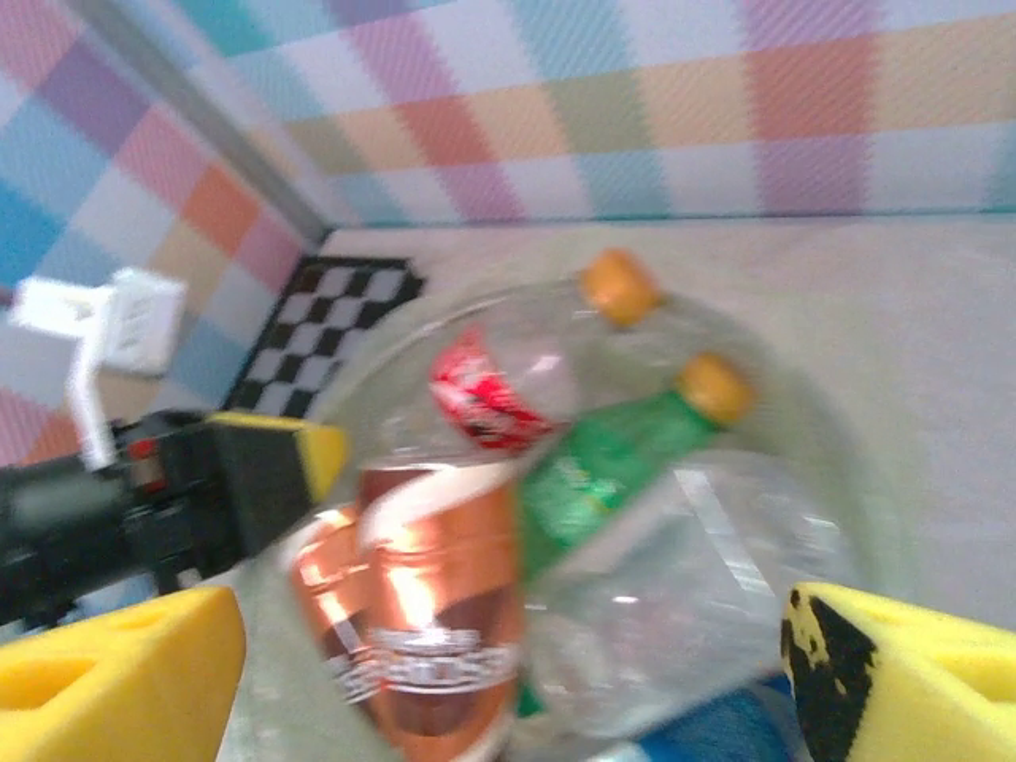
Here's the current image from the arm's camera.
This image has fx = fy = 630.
Query: Is it false that the chessboard near (337,297) sits right of the photo's centre?
Result: yes
Query: To tow the chessboard near (337,297) toward the nearer side edge of the picture, do you pull it right?
Result: no
